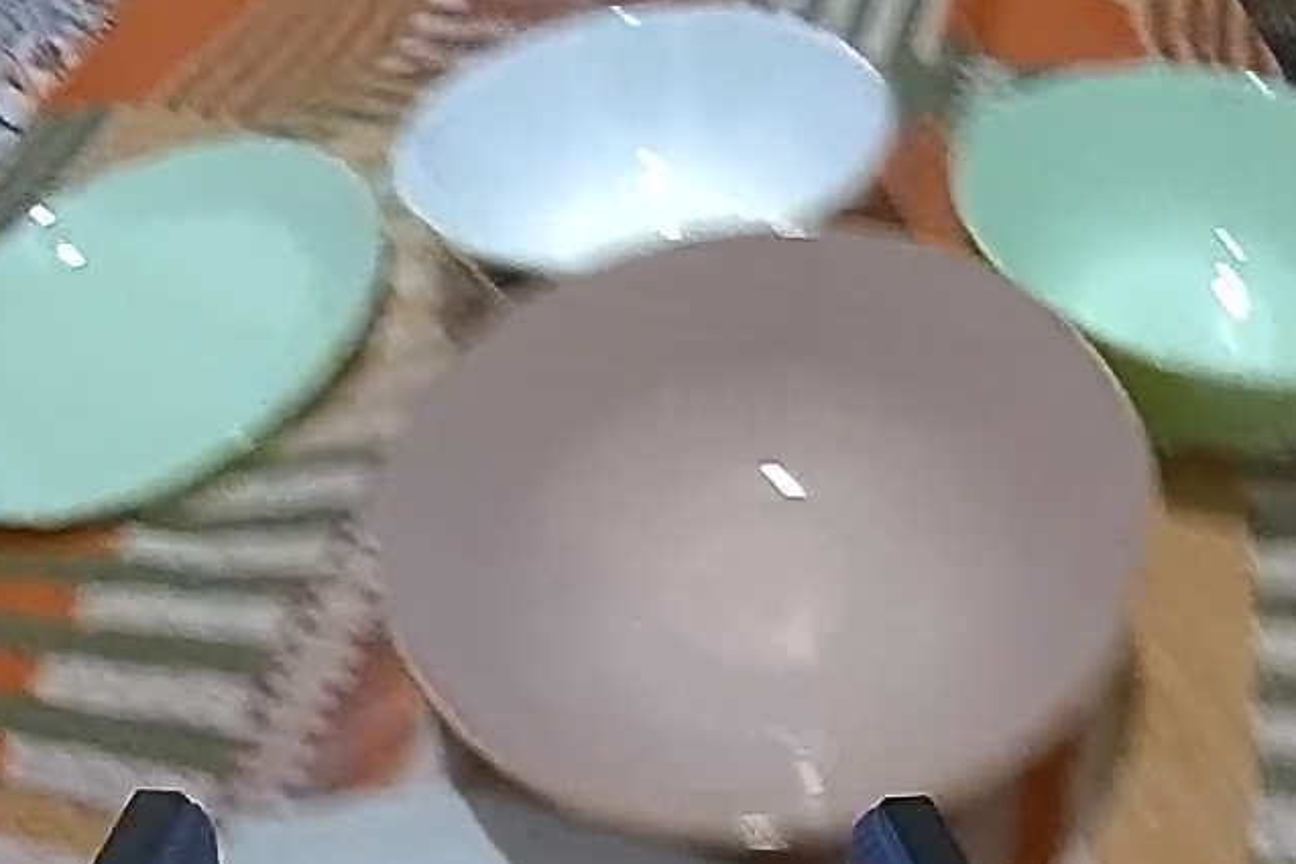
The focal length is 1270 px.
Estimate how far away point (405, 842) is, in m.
0.220
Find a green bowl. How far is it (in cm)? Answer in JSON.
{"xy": [1213, 259], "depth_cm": 29.4}
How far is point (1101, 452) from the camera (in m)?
0.209
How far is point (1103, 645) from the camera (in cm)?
18.2
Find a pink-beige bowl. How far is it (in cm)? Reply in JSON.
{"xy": [766, 533], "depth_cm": 25.8}
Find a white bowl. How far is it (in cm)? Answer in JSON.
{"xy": [643, 147], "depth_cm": 35.5}
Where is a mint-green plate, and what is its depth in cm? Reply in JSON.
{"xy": [145, 330], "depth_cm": 37.8}
